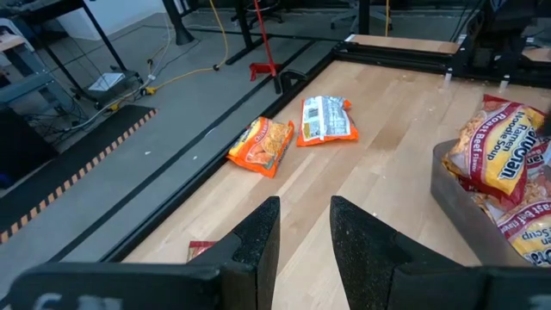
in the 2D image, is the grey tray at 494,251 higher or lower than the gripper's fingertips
lower
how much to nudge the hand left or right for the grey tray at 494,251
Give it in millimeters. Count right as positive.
240
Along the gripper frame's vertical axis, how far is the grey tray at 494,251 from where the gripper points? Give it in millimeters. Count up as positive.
-155
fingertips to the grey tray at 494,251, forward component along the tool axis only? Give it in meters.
0.168
